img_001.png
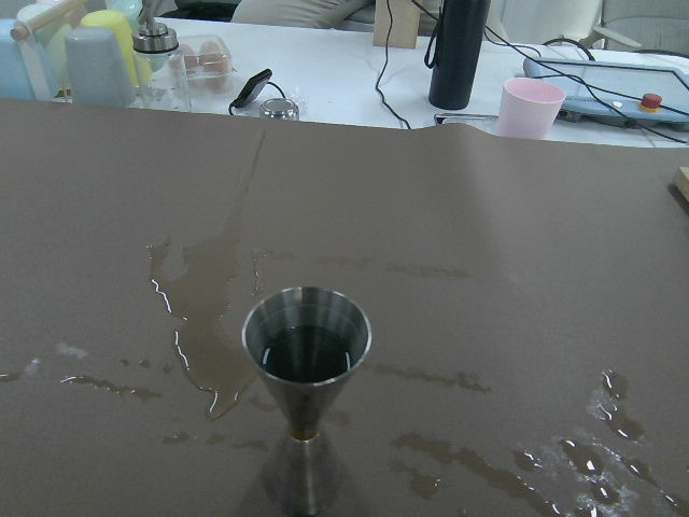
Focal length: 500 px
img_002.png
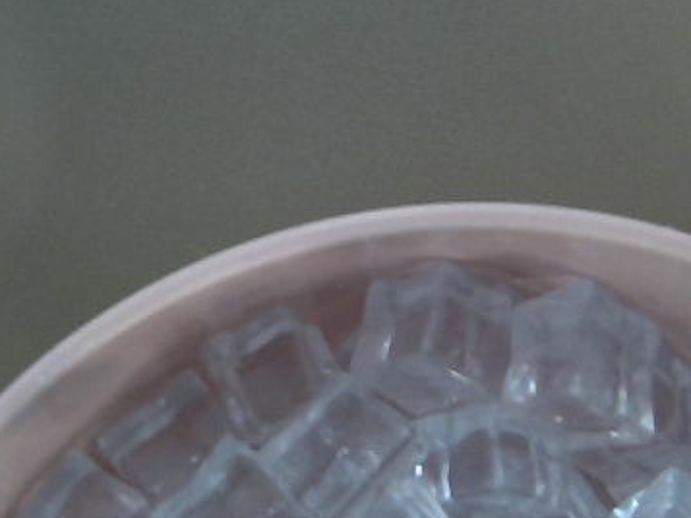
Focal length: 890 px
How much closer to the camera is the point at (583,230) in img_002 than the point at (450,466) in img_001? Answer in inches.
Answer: 5.6 in.
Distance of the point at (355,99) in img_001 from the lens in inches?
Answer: About 34.4 in.
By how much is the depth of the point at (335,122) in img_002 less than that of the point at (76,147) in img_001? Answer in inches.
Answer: 11.0 in.
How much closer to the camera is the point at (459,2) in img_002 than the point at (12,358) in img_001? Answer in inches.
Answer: 3.3 in.
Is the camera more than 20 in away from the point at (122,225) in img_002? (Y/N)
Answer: N.
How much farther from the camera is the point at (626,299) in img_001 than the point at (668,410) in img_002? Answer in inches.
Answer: 8.0 in.
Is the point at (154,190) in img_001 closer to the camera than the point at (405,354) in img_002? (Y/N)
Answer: N.
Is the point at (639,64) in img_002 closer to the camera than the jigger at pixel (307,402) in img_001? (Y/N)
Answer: N.
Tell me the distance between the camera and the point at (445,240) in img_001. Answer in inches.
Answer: About 16.5 in.
